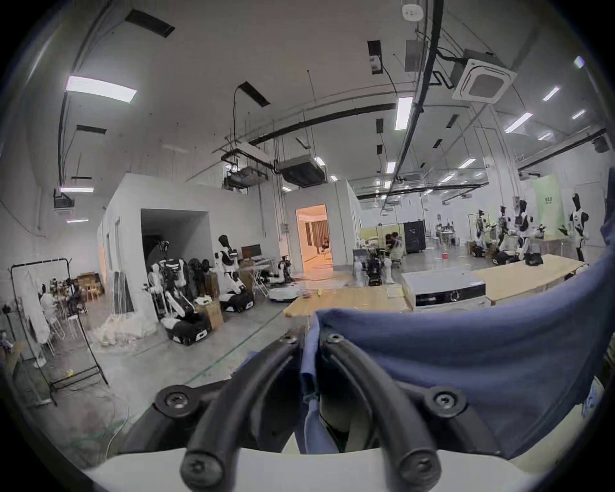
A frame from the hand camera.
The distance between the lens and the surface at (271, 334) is 2.31m.
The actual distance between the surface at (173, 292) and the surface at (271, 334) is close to 1.62m.
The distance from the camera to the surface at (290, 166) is 4.89m.
